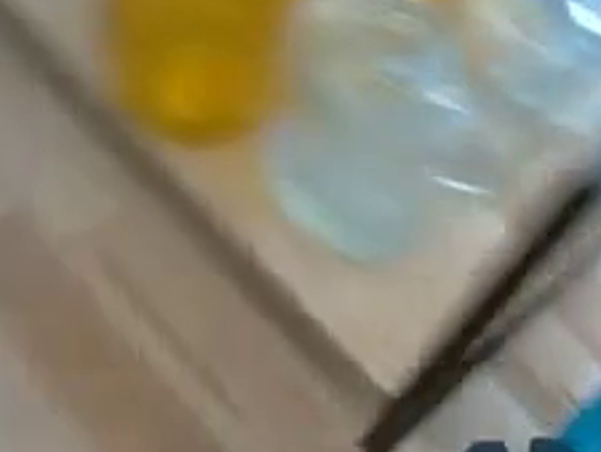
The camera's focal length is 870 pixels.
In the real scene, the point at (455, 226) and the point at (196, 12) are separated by 118 millimetres, point to point.
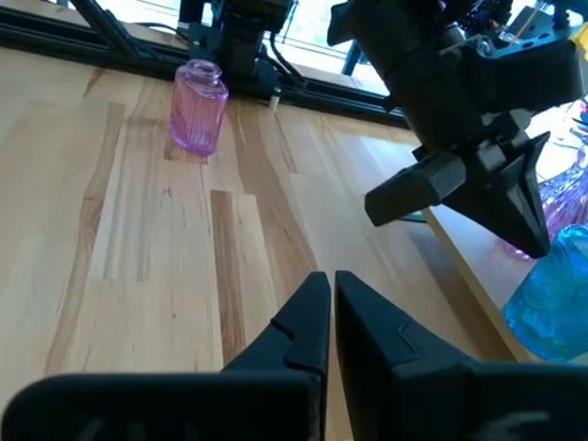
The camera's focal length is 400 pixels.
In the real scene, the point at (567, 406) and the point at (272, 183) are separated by 392 millimetres, point to point.
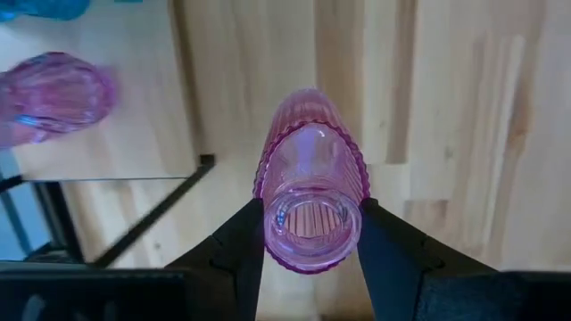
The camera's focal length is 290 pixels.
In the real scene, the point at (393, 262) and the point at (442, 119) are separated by 241 millimetres, point to point.
